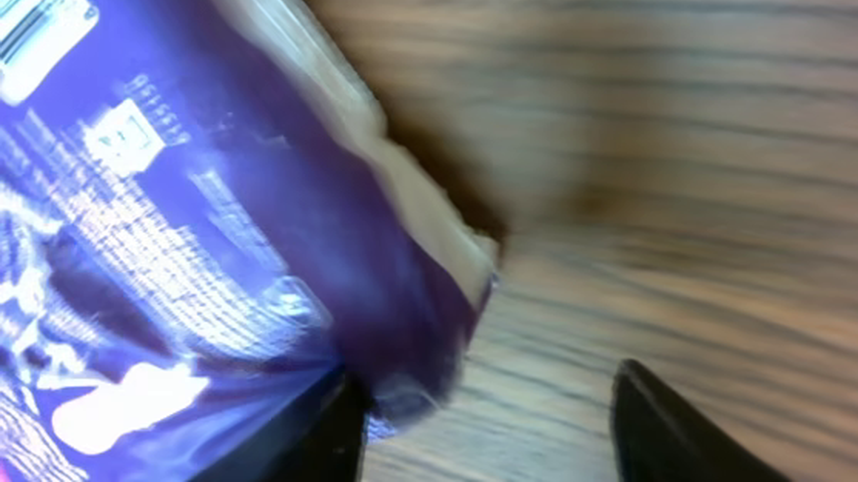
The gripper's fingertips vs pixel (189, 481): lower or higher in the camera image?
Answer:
Higher
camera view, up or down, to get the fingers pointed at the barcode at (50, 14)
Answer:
Up
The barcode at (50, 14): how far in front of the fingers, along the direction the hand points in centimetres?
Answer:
3.1 cm
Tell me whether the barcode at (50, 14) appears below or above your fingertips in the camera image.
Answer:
Above
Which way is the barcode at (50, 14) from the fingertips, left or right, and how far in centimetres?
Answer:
Left 8.5 cm
